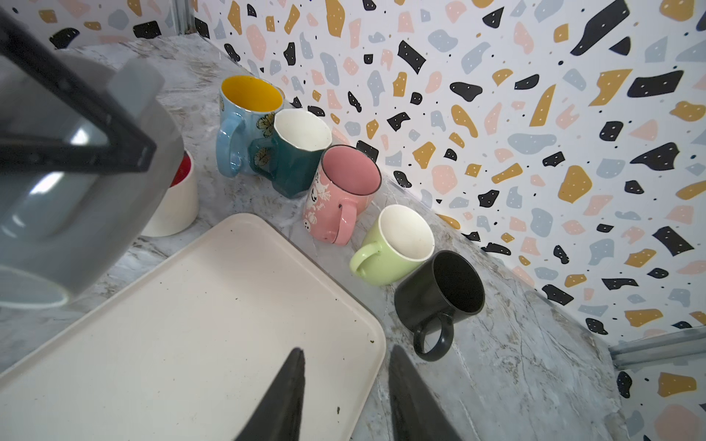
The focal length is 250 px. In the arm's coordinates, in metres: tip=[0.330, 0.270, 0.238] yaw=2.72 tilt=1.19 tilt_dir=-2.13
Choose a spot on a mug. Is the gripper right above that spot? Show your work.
Mug: at (76, 213)
Going straight down, the gripper lands at: (274, 412)
Offset right in the image ≈ -0.114 m
Offset up in the image ≈ 0.047 m
Image right, in the arm's axes = (cos(yaw), sin(yaw)) = (cos(2.72), sin(2.72)) = (-0.912, 0.409)
Image up, in the arm's axes = (-sin(yaw), cos(yaw)) = (-0.409, -0.912)
Move = offset right × image right + offset up × image up = -0.114 × (-0.912, 0.409) + 0.047 × (-0.409, -0.912) = (0.085, -0.089) m
Goal = tip + move = (0.330, 0.270) + (0.085, -0.089) = (0.415, 0.181) m
Distance to move = √(0.085² + (-0.089)²) = 0.123 m
Lined up (within 0.02 m)? 0.123 ≥ 0.02, so no
